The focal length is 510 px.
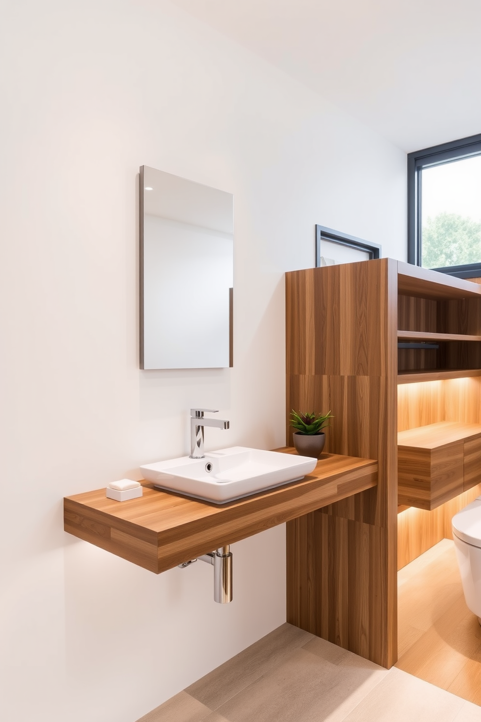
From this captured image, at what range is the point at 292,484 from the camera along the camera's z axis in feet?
5.82

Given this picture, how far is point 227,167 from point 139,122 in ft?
1.51

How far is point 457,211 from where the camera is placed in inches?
133

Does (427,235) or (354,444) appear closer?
(354,444)

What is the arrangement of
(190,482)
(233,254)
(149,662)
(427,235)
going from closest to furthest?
(190,482) → (149,662) → (233,254) → (427,235)

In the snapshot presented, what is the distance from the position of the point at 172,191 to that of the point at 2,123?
621 mm

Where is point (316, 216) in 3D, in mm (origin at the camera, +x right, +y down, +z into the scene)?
(400, -758, 2658)

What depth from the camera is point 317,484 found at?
183 centimetres

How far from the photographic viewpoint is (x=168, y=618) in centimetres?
194

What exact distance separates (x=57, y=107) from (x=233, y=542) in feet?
4.76

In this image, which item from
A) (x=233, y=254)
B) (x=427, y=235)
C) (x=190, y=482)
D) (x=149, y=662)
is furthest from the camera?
(x=427, y=235)

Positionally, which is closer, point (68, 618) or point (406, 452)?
point (68, 618)

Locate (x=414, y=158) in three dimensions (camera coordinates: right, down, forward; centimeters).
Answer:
(119, -139, 348)

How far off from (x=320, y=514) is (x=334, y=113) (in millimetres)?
2106

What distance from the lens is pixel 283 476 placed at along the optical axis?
1718 mm

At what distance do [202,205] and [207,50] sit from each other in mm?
649

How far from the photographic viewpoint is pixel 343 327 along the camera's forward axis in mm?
2236

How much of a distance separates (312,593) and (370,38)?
2.51 meters

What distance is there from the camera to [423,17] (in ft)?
6.83

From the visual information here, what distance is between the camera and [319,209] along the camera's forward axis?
2.68 meters

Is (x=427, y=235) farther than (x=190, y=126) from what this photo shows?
Yes

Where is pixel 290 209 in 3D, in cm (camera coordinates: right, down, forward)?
(25, -74, 249)

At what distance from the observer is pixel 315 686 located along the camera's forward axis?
78.8 inches
